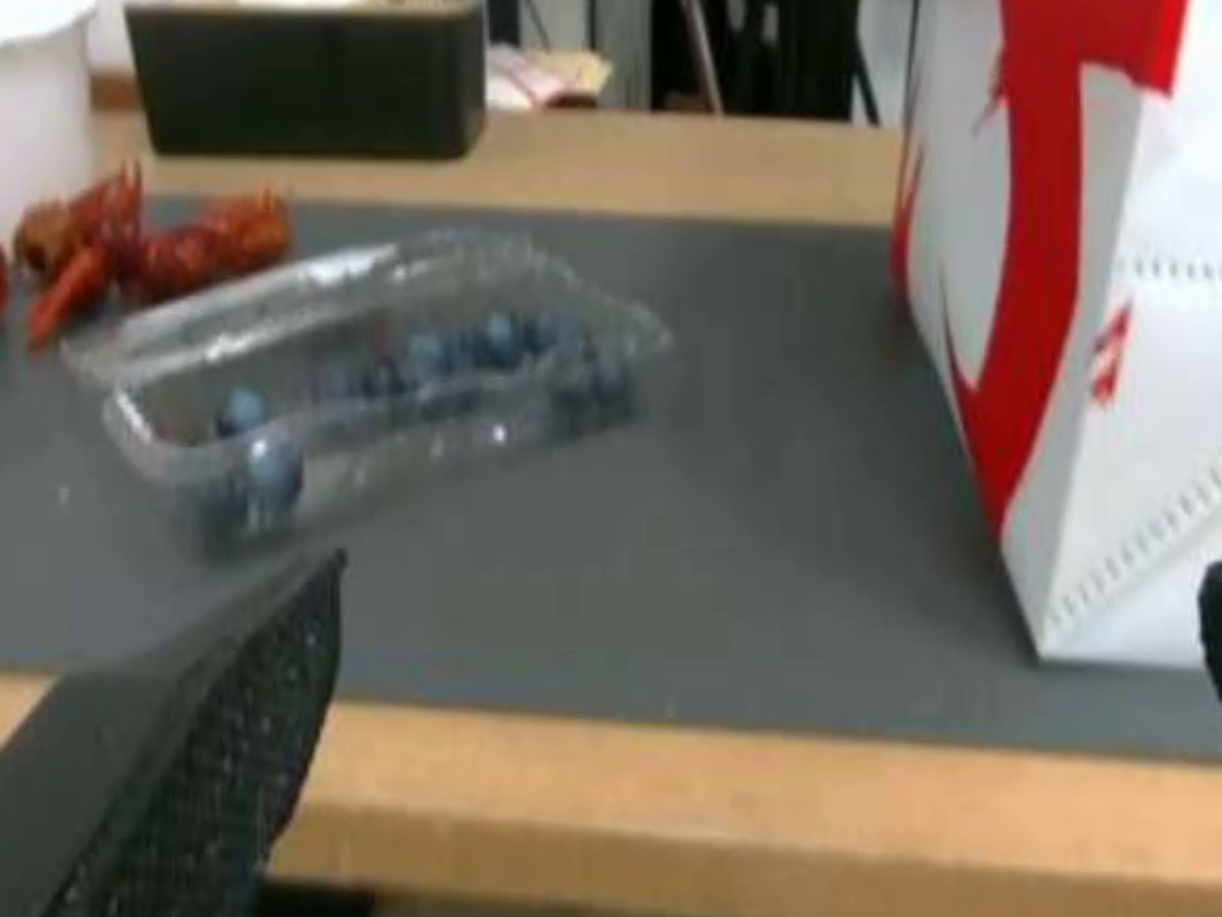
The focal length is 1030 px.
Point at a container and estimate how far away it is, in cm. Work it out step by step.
Pixel: (365, 411)
Opposite edges: (120, 450), (613, 295)
Size in the image = √((613 - 120)² + (450 - 295)²) = 517 px
Actual size ≈ 20.2 cm
Depth = focal length · actual size / size in the image = 1030 · 20.2 / 517 = 40.2 cm
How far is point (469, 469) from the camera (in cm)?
41.0
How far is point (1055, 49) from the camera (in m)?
0.299
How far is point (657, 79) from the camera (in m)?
2.756
